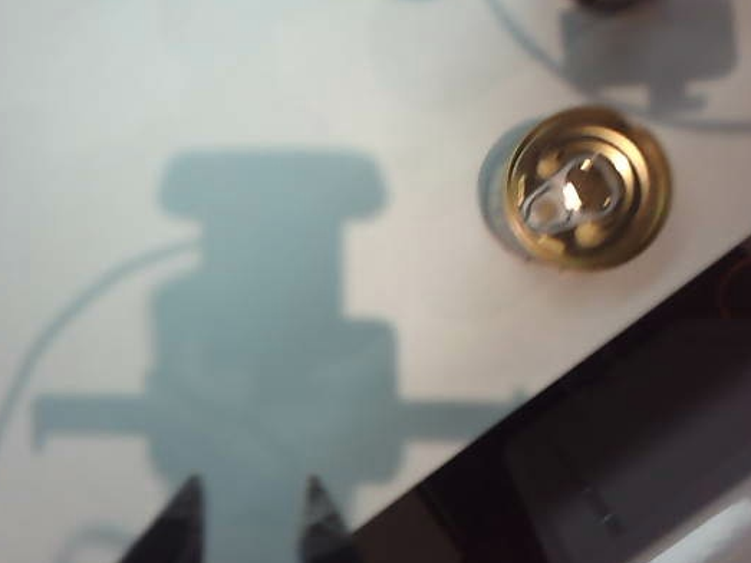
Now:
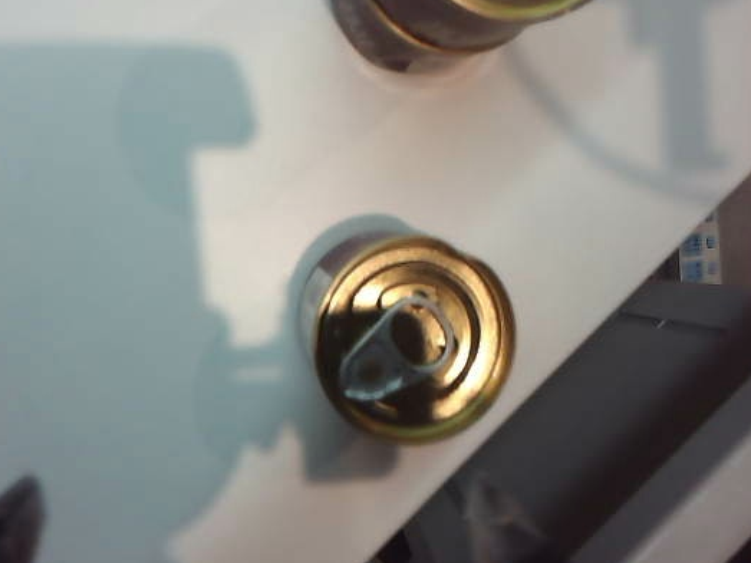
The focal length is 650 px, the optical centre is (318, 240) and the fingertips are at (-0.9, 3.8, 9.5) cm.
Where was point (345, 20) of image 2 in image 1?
out of view
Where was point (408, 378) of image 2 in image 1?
[580, 218]
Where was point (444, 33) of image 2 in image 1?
out of view
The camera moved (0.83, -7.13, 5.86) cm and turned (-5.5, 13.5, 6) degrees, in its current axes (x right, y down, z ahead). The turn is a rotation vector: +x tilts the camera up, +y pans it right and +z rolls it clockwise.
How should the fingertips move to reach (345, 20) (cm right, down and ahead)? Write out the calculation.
In image 1: out of view, so can't triangulate
Estimated depth ≈ 18.6 cm
Right of the camera = (x − centre x) × depth ÷ focal length = (345 − 318) × 18.6 ÷ 650 = 0.8 cm
Down from the camera = (y − centre y) × depth ÷ focal length = (20 − 240) × 18.6 ÷ 650 = -6.3 cm
From the fingertips = (right, down, depth) − fingertips = (0.8, -6.3, 18.6) − (-0.9, 3.8, 9.5) = (1.7, -10.1, 9.1) cm
Between the fingers? no
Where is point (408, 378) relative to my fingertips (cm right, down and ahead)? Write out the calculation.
In image 1: (580, 218)
Lens distortion: small
With the camera's turn undone = (580, 218) rotated by (5.5, -13.5, -6) degrees = (410, 140)
Disparity in y = 140 − 378 = -238 px
Pixels from centre = 140 − 240 = -100 px
Depth = (focal length × move down − pixels from centre × move ahead) ÷ disparity = (650 × (-7.13) − (-100) × 5.86) ÷ (-238) = (-4634.5 − (-586)) ÷ (-238) = -4048.5 ÷ (-238) = 17.0 cm
Right of the camera = (x − centre x) × depth ÷ focal length = (408 − 318) × 17.0 ÷ 650 = 2.4 cm
Down from the camera = (y − centre y) × depth ÷ focal length = (378 − 240) × 17.0 ÷ 650 = 3.6 cm
From the fingertips = (right, down, depth) − fingertips = (2.4, 3.6, 17.0) − (-0.9, 3.8, 9.5) = (3.3, -0.2, 7.5) cm
Between the fingers? no
